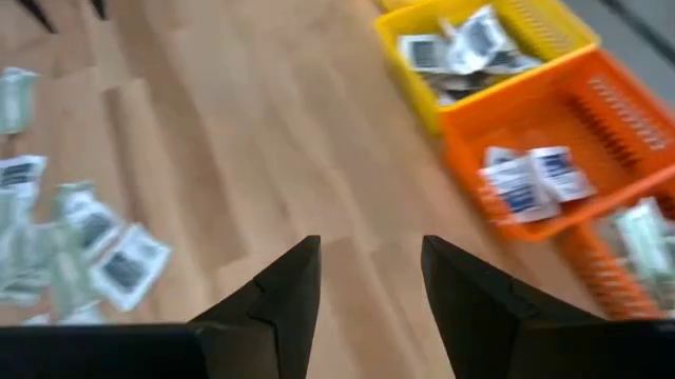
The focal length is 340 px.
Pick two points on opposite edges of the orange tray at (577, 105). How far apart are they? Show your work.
True span ≈ 15.0 cm
Edges: (468, 189), (655, 98)
Span in the image = √((655 - 468)² + (189 - 98)²) = 208 px
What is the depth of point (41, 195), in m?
0.309
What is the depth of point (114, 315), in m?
0.266
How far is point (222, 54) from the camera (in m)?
0.366
